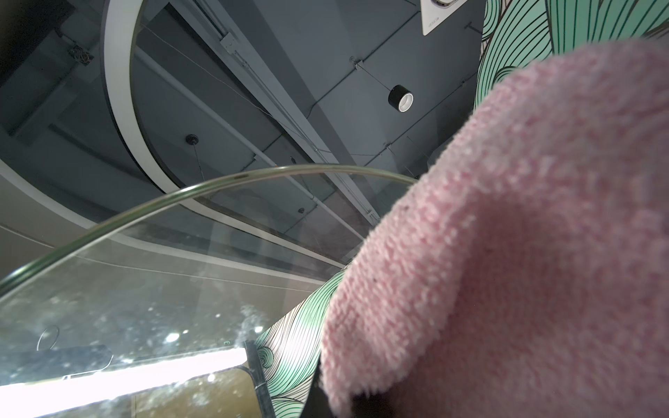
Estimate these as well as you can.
[request] What's the camera depth reading for the spot at pixel column 218, row 41?
[reply] 1497 millimeters.
[request] Let me know the depth of the spot at pixel column 355, row 349.
[reply] 67 millimeters.
[request] Which has the larger distance to the camera, the spot at pixel column 531, row 43 or the spot at pixel column 322, row 390?
[reply] The spot at pixel column 531, row 43.
[request] What depth would a depth sensor at the camera report for the spot at pixel column 366, row 390?
[reply] 64 millimeters.
[request] Who's farther from the camera here, the spot at pixel column 116, row 85 or the spot at pixel column 488, row 29?
[reply] The spot at pixel column 116, row 85.
[request] How far would I have to move to get from the spot at pixel column 531, row 43 to the spot at pixel column 366, row 390 in a straight line?
[reply] 505 millimeters.
